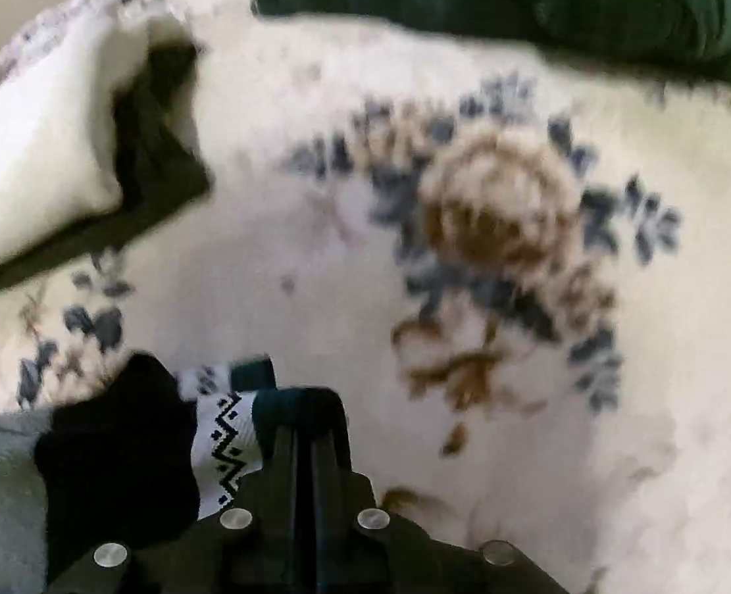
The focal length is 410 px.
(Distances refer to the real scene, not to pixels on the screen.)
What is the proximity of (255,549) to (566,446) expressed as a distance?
13.0 centimetres

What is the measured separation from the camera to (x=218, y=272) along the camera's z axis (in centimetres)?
19.4

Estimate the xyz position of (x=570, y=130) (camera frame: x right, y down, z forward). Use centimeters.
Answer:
(12.5, -10.0, 20.5)

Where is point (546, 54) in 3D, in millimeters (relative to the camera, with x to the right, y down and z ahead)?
(139, -178, 238)

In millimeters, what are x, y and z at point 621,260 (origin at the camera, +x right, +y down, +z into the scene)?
(126, -20, 169)

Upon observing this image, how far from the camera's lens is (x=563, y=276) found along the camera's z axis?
0.171m

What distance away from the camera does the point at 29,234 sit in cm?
19.2

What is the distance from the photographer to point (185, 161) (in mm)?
223

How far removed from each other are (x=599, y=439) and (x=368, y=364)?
0.346 ft

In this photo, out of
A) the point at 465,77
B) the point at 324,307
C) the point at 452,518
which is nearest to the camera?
the point at 452,518

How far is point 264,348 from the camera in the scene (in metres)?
0.176

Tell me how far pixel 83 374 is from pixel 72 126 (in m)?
0.146

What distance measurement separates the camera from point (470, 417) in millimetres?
154

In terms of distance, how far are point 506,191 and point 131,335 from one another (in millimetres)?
207

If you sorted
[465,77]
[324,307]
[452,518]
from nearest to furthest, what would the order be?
[452,518] < [324,307] < [465,77]

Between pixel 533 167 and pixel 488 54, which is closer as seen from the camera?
pixel 533 167

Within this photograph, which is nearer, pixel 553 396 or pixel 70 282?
pixel 553 396

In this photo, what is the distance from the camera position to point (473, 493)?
141 mm

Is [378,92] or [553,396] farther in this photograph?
[378,92]

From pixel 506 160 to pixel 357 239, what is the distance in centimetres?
9.2

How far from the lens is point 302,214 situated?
202 millimetres

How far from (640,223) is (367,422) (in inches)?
6.76

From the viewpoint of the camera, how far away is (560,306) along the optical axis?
0.166 metres
